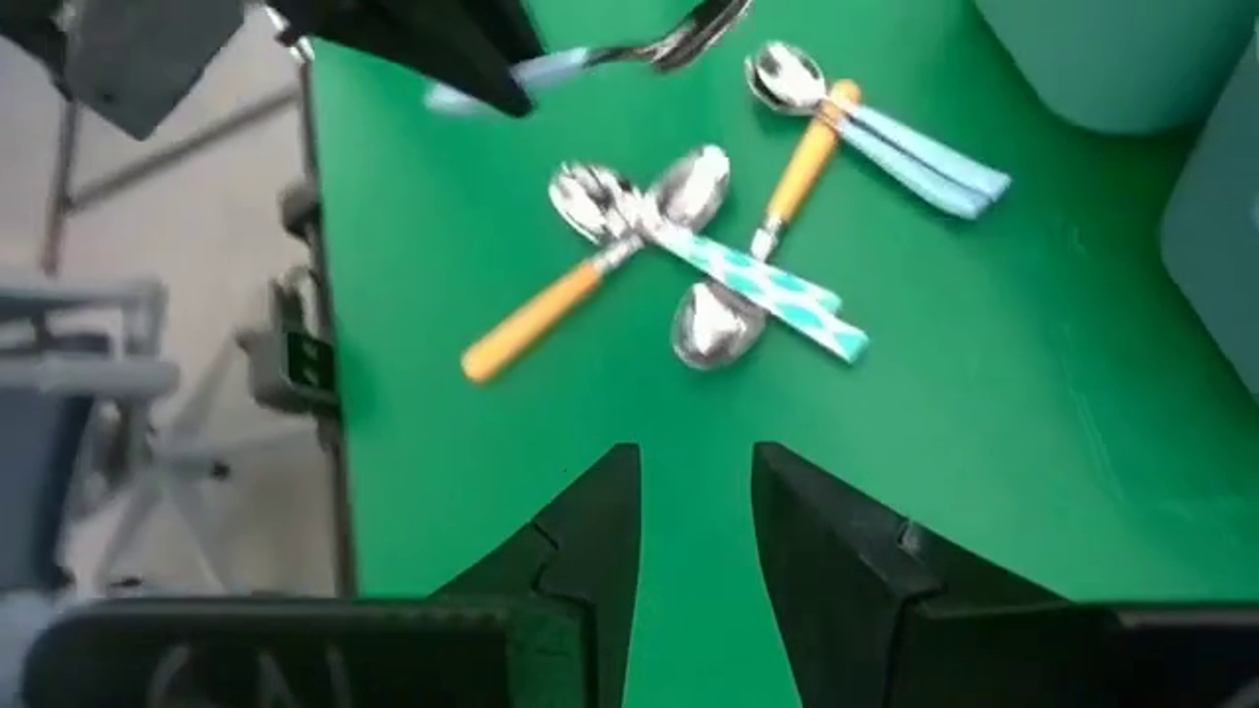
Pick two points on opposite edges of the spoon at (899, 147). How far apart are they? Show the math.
Physical span ≈ 15.1 cm
Opposite edges: (752, 59), (990, 202)
Apparent span = sqrt((990 - 752)^2 + (202 - 59)^2) = 278 px
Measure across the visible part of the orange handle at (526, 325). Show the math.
Physical span ≈ 10.0 cm
Opposite edges: (465, 374), (599, 268)
Apparent span = sqrt((599 - 465)^2 + (374 - 268)^2) = 171 px
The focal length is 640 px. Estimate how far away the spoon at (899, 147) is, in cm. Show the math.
Depth = focal length * physical span / apparent span = 640 * 15.1 / 278 = 34.8 cm
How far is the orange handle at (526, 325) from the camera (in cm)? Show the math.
Depth = focal length * physical span / apparent span = 640 * 10.0 / 171 = 37.4 cm
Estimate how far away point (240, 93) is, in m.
2.028
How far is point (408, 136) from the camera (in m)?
0.460
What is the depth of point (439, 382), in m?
0.383
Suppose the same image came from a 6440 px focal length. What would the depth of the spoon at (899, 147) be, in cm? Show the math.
Depth = focal length * physical span / apparent span = 6440 * 15.1 / 278 = 349.8 cm
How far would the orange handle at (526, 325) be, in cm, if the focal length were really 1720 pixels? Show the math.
Depth = focal length * physical span / apparent span = 1720 * 10.0 / 171 = 100.6 cm
